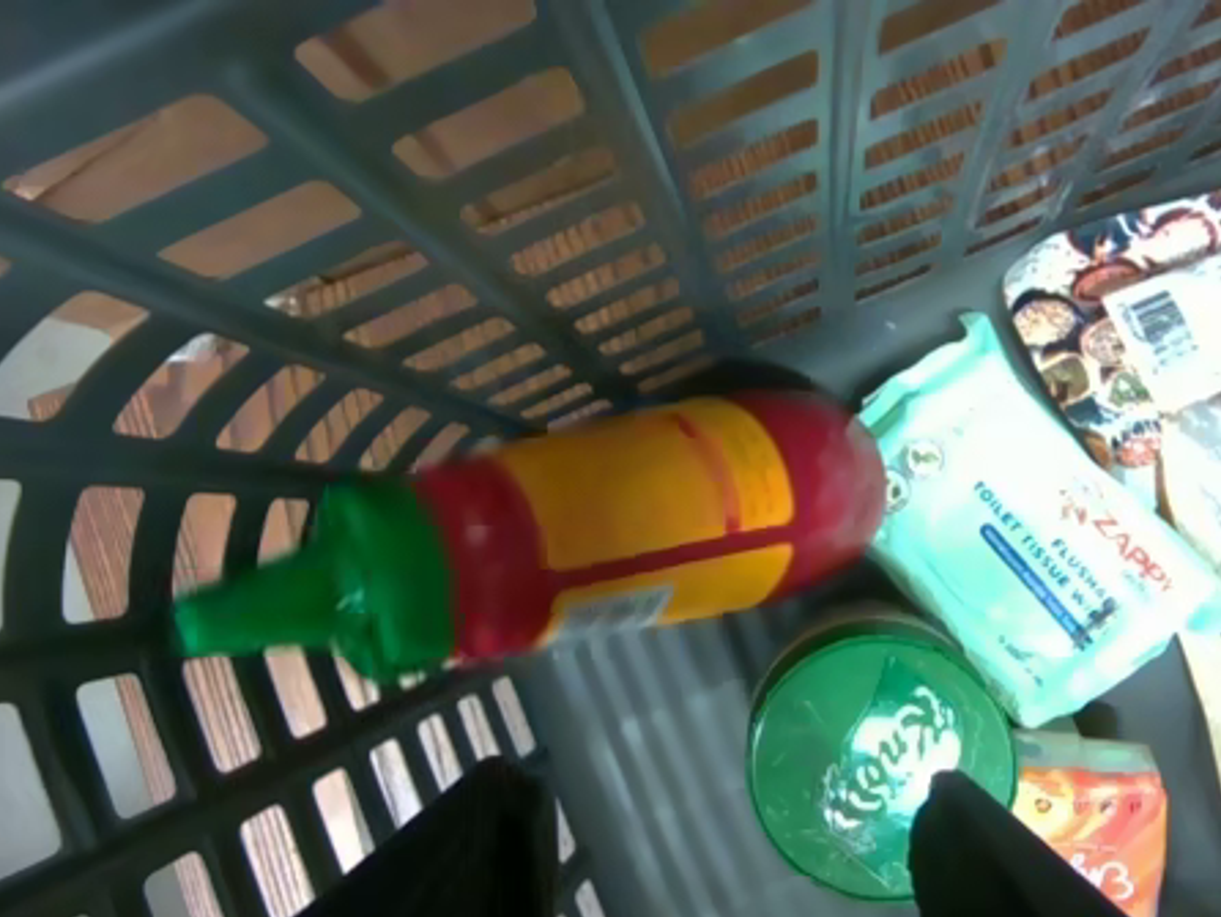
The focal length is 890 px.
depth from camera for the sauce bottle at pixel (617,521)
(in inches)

7.5 in.

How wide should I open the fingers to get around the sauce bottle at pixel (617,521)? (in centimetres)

4.2 cm.

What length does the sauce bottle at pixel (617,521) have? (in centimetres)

17.1 cm.

